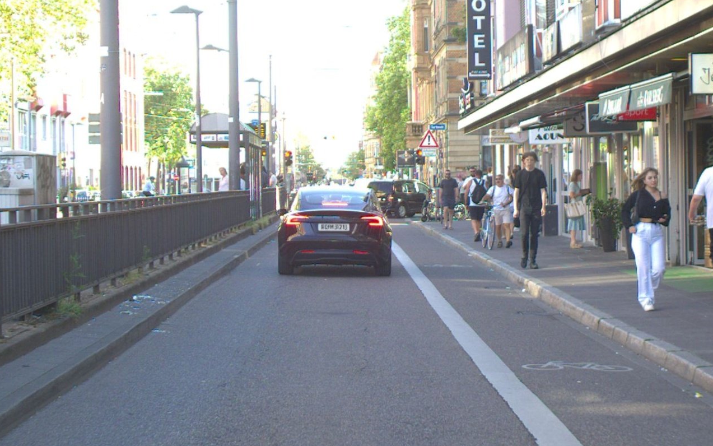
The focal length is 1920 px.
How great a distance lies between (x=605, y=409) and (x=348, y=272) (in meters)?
16.4

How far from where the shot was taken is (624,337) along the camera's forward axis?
19.5 metres

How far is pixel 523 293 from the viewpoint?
2967 centimetres

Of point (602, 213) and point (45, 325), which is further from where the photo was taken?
point (602, 213)

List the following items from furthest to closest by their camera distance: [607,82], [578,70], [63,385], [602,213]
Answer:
[602,213] → [578,70] → [607,82] → [63,385]

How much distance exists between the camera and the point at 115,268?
20.1m

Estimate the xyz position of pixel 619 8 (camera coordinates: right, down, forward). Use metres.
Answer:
(4.77, -3.88, 34.88)

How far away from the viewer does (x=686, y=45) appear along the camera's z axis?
24759 millimetres

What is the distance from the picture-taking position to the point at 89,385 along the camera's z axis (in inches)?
536

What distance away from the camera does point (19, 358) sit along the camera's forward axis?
554 inches

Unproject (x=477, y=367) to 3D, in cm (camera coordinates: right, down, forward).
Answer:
(108, 128, 1717)

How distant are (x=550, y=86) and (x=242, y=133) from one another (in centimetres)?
980

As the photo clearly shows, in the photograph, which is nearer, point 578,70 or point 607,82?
point 607,82

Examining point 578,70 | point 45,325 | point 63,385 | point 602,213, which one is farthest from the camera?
point 602,213

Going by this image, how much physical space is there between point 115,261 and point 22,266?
5427 mm

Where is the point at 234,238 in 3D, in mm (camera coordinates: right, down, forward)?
(-2440, 320, 38451)

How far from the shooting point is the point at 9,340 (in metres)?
13.9

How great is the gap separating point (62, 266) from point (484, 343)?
5258mm

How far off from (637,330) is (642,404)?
5876mm

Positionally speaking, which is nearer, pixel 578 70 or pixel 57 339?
pixel 57 339

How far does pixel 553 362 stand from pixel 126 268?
17.9 feet

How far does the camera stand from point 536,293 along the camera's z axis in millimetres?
29353

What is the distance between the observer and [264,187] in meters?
52.3
